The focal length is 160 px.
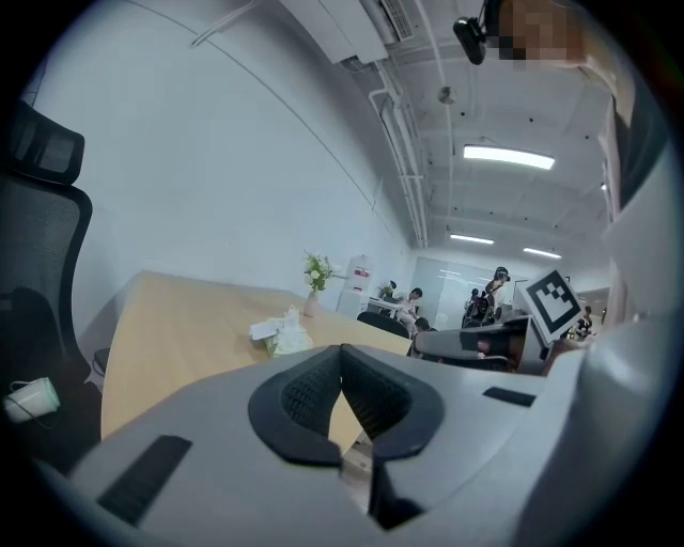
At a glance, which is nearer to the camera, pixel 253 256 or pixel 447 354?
pixel 447 354

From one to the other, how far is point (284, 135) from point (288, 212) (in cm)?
59.2

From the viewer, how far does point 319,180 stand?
4.360 ft

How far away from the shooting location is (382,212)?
2560mm

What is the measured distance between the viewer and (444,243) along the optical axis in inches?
181.68

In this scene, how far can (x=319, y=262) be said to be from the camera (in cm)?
67.1

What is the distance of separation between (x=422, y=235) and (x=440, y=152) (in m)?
2.166

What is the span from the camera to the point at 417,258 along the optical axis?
4.938 metres

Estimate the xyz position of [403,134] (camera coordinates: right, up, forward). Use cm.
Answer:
(71.3, 154.2, 144.3)

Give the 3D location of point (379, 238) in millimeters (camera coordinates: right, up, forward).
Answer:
(664, 521, 2655)

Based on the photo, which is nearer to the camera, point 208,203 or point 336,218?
point 208,203

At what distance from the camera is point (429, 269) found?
4.698 meters

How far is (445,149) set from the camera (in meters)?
2.228

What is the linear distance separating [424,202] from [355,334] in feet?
11.071

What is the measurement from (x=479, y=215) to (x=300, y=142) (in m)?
4.885

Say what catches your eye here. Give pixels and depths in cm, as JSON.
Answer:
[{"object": "pack", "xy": [280, 332], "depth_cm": 35.2}]

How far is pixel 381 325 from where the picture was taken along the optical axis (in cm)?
114.4

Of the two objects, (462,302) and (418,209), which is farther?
(462,302)
